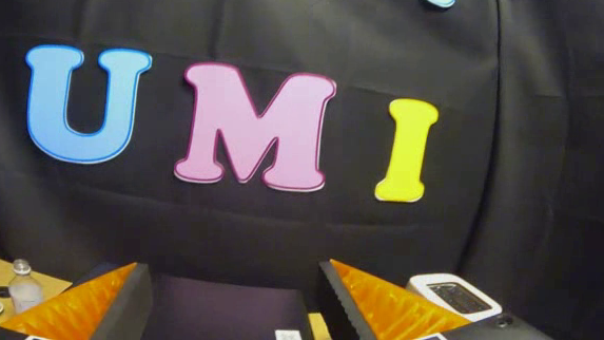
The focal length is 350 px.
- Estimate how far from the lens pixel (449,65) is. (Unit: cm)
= 90.2
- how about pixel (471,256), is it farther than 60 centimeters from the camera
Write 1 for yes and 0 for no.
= 1
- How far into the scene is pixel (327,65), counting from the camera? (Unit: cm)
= 79.7
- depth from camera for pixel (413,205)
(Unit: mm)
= 906
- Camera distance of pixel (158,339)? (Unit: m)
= 0.319
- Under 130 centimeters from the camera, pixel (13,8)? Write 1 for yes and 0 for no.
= 1
